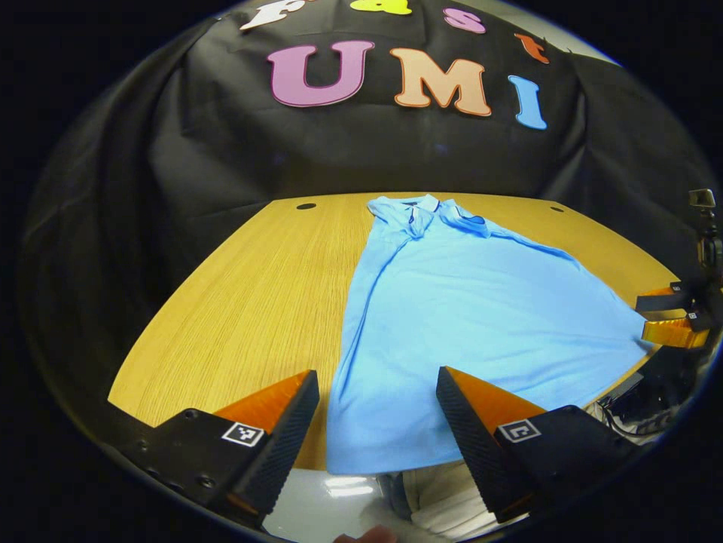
Estimate the camera's range to point x=414, y=433. No need to be exact.
=> 0.12 metres.
Any idea how far point x=433, y=357 is from point x=309, y=310? No need to be exact.
=> 0.14 metres.
Tell me how far into the scene point x=432, y=102 sits, measured from the camera. No need to be exact.
=> 0.54 metres.
How far does point x=309, y=310 lie from the point of view of this shot? No need to be exact.
=> 0.25 metres.
Find the real distance, not the image one, between point x=293, y=453 and point x=414, y=433. No need to be exact.
=> 0.09 metres.
Compute the depth of point x=293, y=453 in camera coordinates. No need to be exact.
=> 0.08 metres.
Distance of point x=424, y=300 from the lens? No need to be exact.
=> 0.25 metres.
